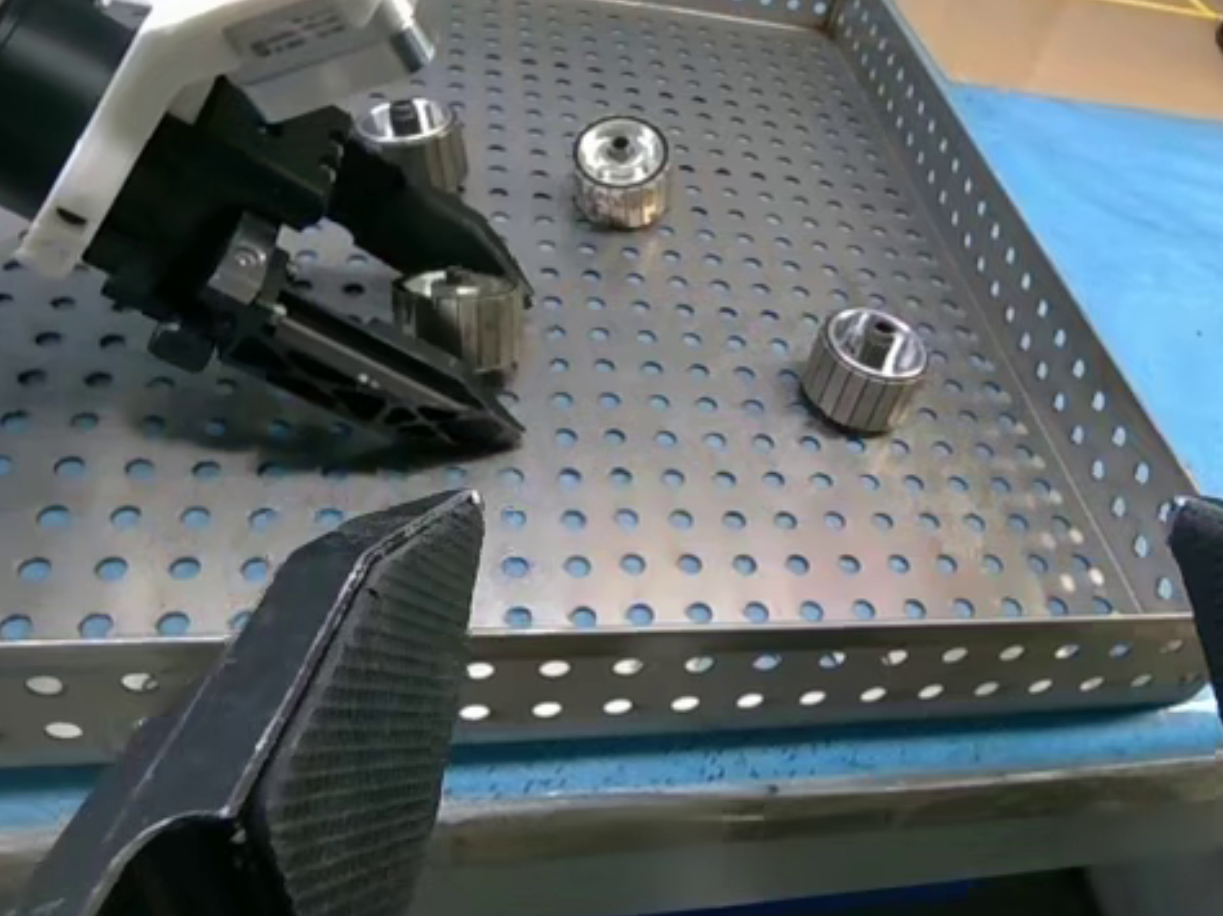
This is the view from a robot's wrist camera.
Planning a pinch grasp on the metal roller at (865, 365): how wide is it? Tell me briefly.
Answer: Edge to edge, the metal roller at (865, 365) spans 3.3 cm.
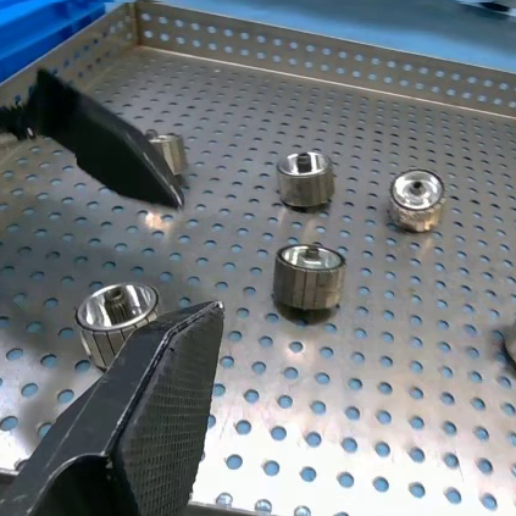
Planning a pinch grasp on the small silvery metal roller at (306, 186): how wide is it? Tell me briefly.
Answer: Edge to edge, the small silvery metal roller at (306, 186) spans 3.4 cm.
